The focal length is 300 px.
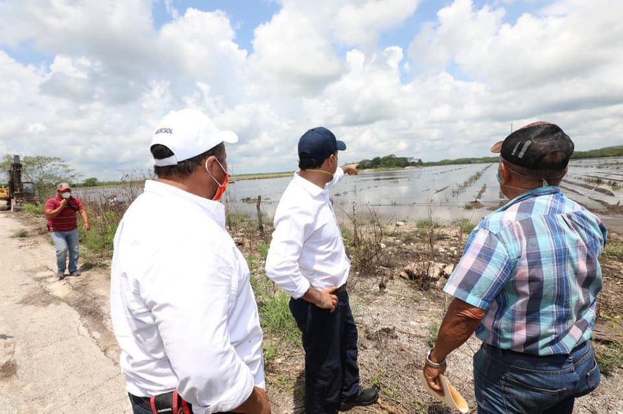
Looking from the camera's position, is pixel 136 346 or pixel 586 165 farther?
pixel 586 165

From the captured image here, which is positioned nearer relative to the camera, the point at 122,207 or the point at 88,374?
the point at 88,374

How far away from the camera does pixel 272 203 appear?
23734 mm

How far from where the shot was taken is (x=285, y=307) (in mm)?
3490

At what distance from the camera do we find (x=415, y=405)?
2332 mm

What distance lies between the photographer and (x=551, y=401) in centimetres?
125

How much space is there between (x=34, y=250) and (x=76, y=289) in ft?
14.9

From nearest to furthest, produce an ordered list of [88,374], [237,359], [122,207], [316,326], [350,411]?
[237,359] < [316,326] < [350,411] < [88,374] < [122,207]

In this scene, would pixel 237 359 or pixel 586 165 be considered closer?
pixel 237 359

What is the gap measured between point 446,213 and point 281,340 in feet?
47.6

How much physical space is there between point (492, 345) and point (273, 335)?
2485 millimetres

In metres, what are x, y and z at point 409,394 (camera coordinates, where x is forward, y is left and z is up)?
(2.44, -0.80, -1.54)

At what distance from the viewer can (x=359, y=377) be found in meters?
2.57

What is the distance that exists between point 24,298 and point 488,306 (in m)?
6.58

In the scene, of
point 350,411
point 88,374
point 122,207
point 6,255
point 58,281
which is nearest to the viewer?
point 350,411

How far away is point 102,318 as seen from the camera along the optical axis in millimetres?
3971

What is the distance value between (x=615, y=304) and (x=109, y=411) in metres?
6.05

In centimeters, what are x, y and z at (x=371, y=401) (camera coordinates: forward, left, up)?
(237, -48, -156)

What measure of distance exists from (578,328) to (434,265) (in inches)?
159

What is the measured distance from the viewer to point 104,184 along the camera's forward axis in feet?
38.6

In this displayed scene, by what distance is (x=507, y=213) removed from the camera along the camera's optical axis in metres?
1.26

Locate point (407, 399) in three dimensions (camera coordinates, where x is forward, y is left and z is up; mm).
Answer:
(2393, -773, -1554)

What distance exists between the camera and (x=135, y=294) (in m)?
1.01
